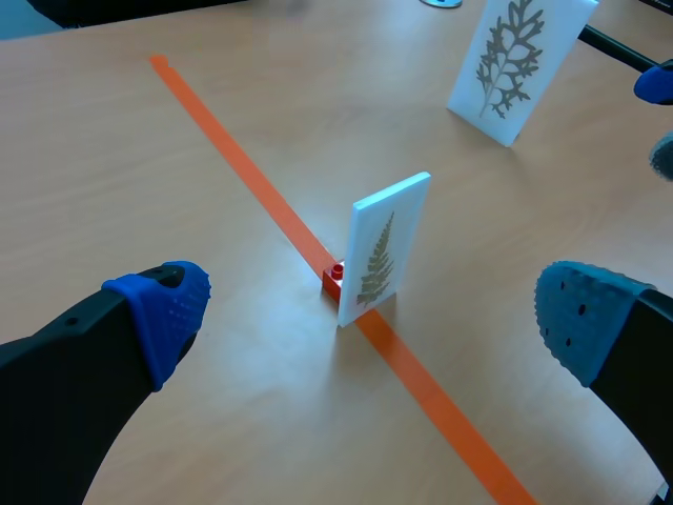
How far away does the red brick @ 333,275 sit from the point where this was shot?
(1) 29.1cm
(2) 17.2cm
1
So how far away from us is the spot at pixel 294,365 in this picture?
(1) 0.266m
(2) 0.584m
1
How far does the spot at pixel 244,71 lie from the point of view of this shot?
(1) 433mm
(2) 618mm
1
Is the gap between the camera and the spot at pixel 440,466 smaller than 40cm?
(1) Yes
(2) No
1
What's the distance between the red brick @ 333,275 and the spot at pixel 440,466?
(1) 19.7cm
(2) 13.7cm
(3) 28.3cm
2
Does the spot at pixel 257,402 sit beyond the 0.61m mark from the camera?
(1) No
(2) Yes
1
